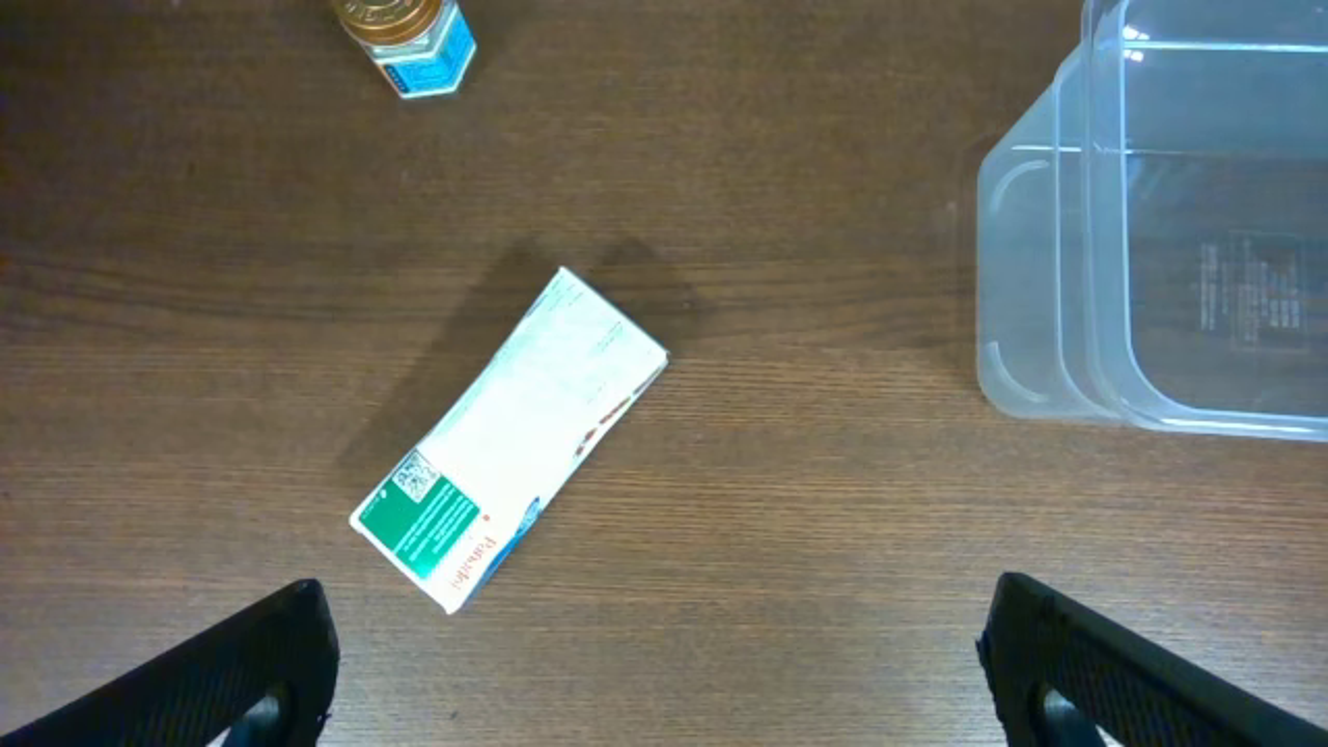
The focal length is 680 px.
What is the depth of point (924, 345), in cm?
27.1
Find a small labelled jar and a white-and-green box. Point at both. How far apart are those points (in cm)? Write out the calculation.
Small labelled jar: at (411, 32), depth ≈ 24.9 cm
White-and-green box: at (445, 517), depth ≈ 23.1 cm
Gap across the image ≈ 17.8 cm
Depth gap = 24.9 - 23.1 = 1.8 cm
Distance = √(gap across the image² + depth gap²) = √(17.8² + 1.8²) = 17.9 cm
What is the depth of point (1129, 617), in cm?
25.6
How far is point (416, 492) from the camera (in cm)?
23.3
